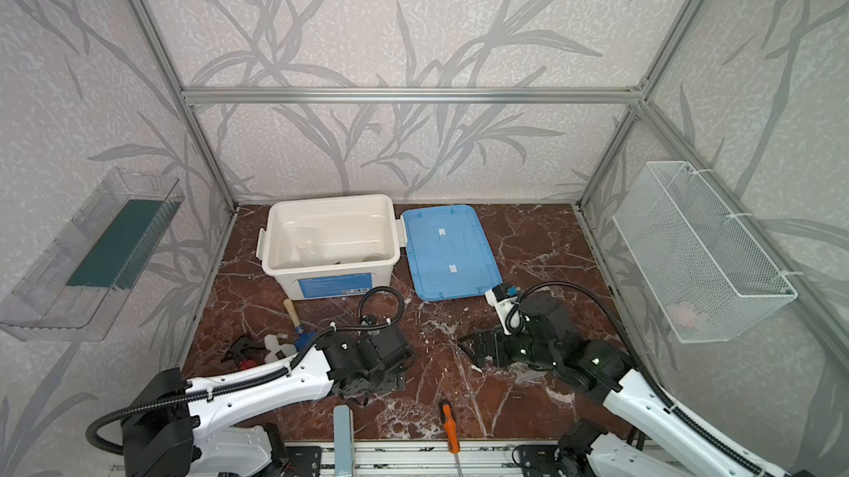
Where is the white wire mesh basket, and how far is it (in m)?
(719, 285), 0.624 m
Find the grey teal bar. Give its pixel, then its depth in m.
(344, 416), 0.761 m
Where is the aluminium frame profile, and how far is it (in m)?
(194, 95), 0.957 m
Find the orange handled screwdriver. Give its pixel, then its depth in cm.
(448, 413), 79.2 cm
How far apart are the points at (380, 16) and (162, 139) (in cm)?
61.0
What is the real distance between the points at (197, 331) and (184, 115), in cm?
56.9
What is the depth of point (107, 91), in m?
0.745
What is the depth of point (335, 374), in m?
0.518
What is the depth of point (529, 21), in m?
0.856
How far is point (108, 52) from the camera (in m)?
0.748
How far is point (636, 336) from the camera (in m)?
0.976
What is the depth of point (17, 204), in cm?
57.0
